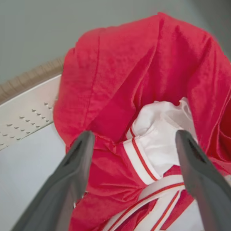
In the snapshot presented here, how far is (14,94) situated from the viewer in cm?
17.4

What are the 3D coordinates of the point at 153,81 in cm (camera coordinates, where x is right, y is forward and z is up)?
(3.9, 20.3, 3.4)

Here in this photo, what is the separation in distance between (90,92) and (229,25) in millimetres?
327

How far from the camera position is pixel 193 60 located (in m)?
0.178

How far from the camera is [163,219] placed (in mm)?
204

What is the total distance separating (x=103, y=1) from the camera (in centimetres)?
34.5

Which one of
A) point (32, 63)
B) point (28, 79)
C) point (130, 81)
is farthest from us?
point (32, 63)

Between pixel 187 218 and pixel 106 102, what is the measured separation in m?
0.169

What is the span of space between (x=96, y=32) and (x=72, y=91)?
0.056 meters

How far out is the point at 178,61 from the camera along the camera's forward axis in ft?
0.607

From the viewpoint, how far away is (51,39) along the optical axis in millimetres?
326

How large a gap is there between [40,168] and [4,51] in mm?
192

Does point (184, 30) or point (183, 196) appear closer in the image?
point (184, 30)

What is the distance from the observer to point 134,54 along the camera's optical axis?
0.176 meters

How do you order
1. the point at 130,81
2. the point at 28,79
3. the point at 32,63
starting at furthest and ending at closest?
1. the point at 32,63
2. the point at 130,81
3. the point at 28,79

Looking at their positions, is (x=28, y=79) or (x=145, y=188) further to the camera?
(x=145, y=188)

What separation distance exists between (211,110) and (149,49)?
0.075 m

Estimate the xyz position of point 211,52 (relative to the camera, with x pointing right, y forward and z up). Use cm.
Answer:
(8.3, 16.8, 5.4)

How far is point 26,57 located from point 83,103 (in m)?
0.173

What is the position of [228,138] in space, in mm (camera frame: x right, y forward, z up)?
(98, 167, -20)

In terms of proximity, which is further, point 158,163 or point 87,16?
point 87,16

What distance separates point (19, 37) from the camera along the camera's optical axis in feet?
1.056

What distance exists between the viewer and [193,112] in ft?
0.593
